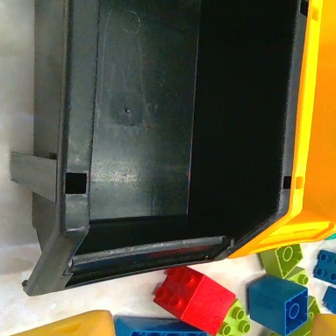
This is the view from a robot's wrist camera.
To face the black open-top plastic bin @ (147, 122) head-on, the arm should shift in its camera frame up.
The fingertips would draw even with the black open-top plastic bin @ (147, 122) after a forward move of 14 centimetres.
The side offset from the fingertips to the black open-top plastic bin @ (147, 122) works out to 4 centimetres left.
